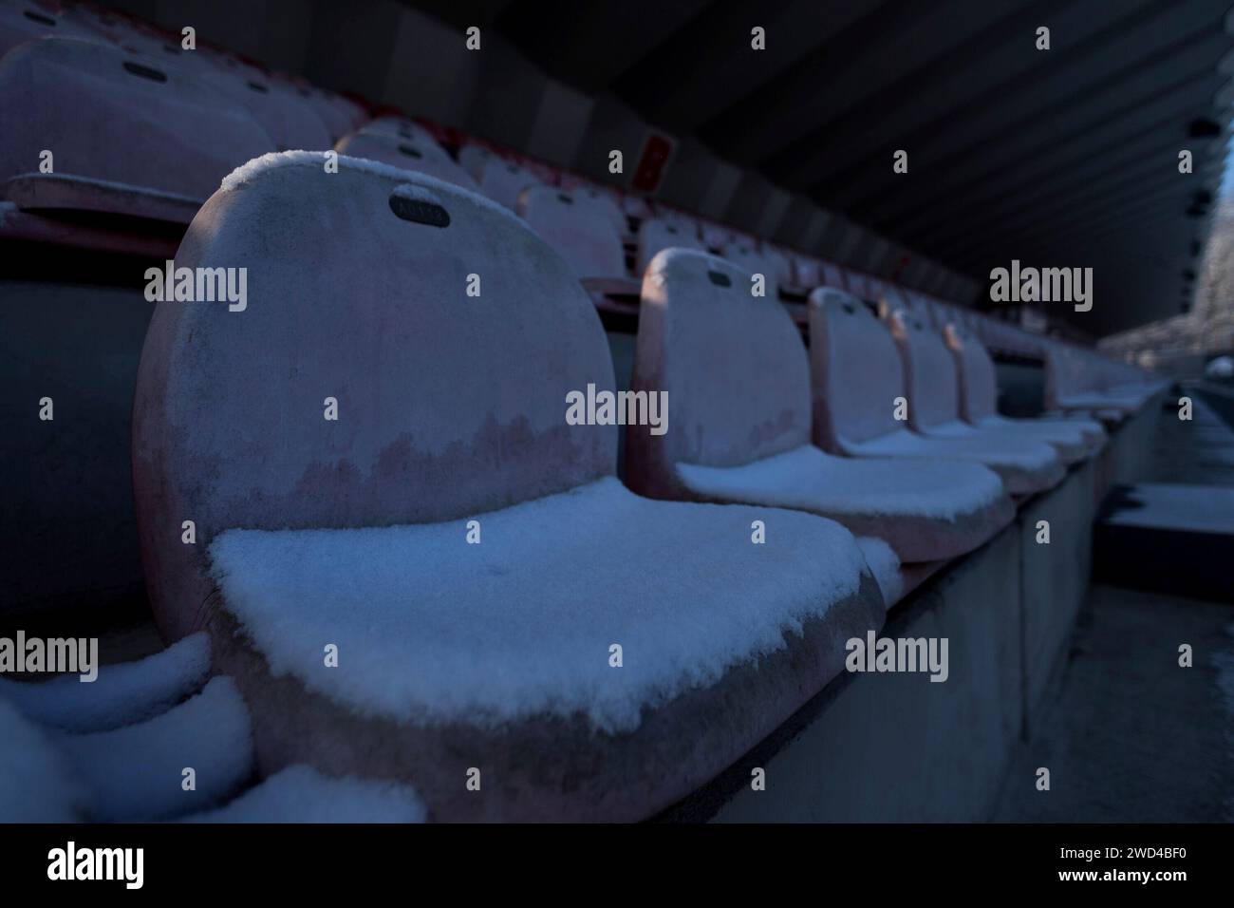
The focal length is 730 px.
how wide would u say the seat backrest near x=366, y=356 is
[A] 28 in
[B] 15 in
B
